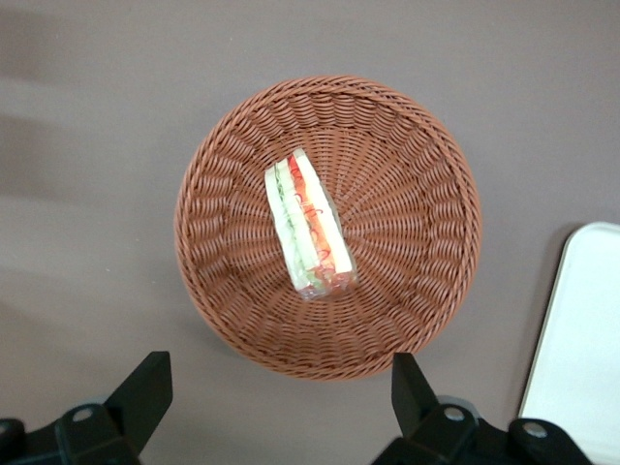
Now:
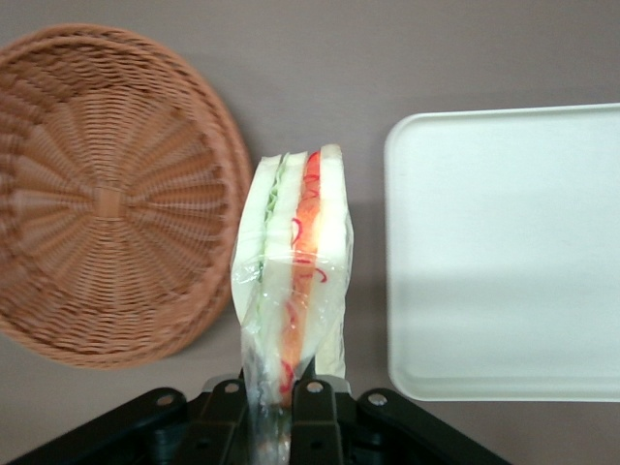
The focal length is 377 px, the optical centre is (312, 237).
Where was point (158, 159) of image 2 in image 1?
[378, 203]
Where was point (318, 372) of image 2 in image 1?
moved
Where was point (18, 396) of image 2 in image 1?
[174, 378]
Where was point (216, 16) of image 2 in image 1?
[455, 95]
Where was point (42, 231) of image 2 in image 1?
[248, 237]
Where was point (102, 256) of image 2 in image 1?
hidden
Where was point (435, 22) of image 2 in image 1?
out of view
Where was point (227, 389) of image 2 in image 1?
on the gripper
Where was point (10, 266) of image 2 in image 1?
[216, 264]
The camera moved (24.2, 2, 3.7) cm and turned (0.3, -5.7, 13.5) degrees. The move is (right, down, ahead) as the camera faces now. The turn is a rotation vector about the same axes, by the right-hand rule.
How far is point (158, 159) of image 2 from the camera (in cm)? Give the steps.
Same point in image 1: (378, 203)
Lens distortion: small
With the camera's turn undone = (378, 203) rotated by (-0.3, 5.7, -13.5) degrees = (407, 185)
Shift in x = 407 - 158 = 249 px
Pixels from centre = 407 - 312 = 95 px
Depth = (focal length * move right - pixels from centre * move ahead) / shift = (377 * 24.2 - 95 * 3.7) / 249 = (9123.4 - 351.5) / 249 = 8771.9 / 249 = 35.2 cm
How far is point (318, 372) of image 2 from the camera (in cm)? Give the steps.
Same point in image 1: it moved, so can't triangulate
Estimated depth: about 13.4 cm
